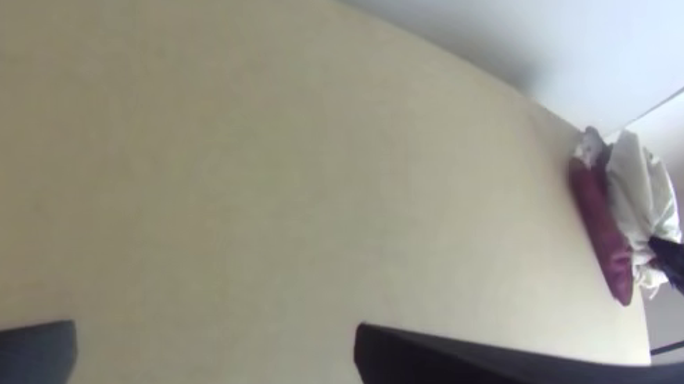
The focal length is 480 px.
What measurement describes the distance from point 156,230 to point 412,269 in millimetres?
187

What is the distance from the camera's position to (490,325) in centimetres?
37.9

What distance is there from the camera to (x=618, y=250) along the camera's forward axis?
0.59 metres

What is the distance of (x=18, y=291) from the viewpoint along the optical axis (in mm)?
175

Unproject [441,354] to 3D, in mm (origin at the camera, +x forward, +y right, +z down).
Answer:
(78, 18, 27)

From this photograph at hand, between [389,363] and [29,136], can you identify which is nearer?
[389,363]

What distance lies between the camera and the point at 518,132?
1.840ft

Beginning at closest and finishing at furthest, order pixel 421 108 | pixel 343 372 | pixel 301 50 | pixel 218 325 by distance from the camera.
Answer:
pixel 218 325, pixel 343 372, pixel 301 50, pixel 421 108

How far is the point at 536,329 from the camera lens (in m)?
0.43

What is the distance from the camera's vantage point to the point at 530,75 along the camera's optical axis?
802 mm

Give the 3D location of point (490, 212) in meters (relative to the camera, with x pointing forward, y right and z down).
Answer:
(0.442, 0.143, 0.018)

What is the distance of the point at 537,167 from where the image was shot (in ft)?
1.84

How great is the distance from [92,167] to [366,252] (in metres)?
0.18

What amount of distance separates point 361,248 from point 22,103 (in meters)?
0.23

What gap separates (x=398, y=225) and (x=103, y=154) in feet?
0.69

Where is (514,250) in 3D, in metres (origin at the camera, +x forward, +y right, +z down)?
(0.448, 0.172, 0.054)

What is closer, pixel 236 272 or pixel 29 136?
pixel 29 136

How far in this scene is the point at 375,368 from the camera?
9.8cm

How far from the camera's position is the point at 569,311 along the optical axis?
0.49 meters

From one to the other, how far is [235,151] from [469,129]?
281 millimetres

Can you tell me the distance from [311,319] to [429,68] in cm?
30.9

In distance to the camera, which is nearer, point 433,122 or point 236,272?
point 236,272

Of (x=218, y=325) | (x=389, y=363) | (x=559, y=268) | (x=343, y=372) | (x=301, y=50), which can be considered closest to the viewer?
(x=389, y=363)
